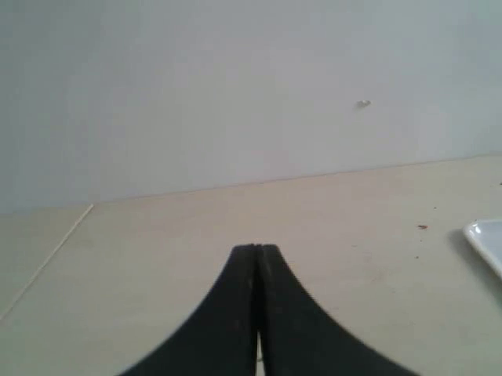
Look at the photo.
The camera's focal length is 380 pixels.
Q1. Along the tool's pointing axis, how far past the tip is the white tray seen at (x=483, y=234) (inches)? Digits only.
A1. 12.3

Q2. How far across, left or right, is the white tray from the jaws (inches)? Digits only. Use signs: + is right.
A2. 11.0

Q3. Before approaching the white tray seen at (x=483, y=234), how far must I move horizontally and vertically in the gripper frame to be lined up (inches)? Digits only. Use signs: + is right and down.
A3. [11.0, 6.5]

